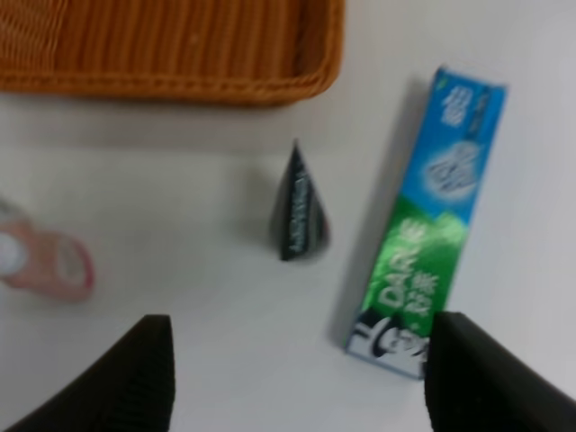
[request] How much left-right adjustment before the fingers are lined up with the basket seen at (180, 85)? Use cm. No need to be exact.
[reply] 8 cm left
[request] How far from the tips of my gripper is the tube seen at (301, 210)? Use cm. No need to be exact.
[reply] about 23 cm
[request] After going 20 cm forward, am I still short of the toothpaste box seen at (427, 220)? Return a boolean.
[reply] true
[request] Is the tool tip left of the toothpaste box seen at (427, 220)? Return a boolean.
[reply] true
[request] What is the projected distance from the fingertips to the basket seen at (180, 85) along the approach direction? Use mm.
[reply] about 286 mm
